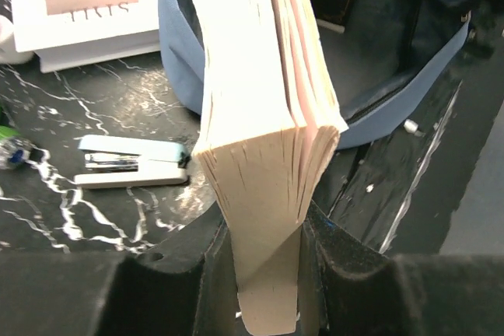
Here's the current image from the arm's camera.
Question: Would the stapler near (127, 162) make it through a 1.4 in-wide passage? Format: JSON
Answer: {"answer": false}

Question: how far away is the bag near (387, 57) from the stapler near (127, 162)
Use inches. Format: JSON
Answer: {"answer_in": 12.0}

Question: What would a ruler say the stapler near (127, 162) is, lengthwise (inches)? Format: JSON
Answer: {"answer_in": 3.8}

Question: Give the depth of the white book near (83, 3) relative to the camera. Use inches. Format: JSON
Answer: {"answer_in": 13.6}

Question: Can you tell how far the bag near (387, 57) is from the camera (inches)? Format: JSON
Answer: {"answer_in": 15.1}

